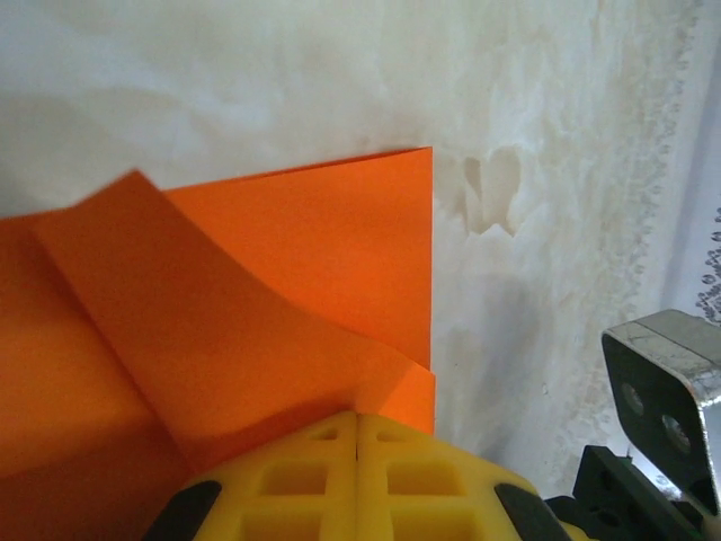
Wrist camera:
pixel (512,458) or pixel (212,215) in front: pixel (212,215)
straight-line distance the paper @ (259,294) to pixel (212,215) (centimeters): 1.5
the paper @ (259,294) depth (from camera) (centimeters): 7.2
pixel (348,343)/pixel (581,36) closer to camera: pixel (348,343)
